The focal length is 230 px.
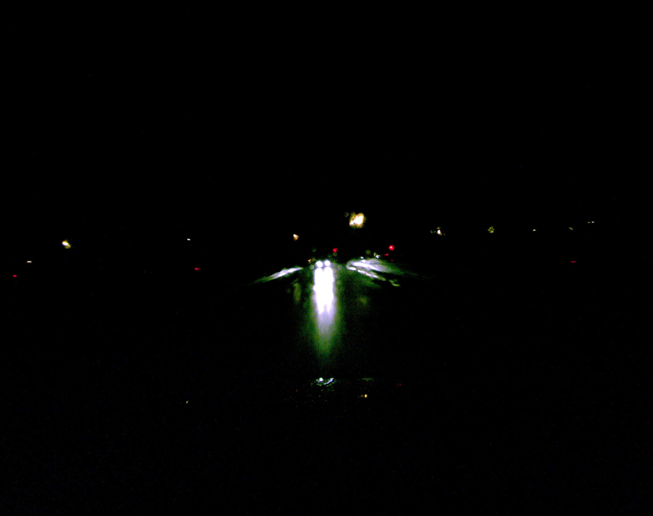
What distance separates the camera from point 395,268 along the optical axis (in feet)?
40.4

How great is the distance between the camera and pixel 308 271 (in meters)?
29.8

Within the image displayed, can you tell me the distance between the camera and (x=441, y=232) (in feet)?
201

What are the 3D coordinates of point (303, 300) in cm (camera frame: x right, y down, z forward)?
(-97, 159, 923)

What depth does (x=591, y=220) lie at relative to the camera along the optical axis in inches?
966

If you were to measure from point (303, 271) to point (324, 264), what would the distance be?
884cm

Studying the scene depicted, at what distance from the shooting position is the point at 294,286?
46.6 ft

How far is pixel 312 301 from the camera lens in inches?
352

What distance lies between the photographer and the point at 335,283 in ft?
49.7

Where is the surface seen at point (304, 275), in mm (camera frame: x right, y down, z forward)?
(-2360, 1542, 23416)

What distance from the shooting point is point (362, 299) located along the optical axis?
8.92 meters

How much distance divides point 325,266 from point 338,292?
27.2 m

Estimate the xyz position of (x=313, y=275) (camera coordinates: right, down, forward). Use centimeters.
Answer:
(-144, 149, 2294)

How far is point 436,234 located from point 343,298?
193ft

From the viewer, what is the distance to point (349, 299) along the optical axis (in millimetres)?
9114
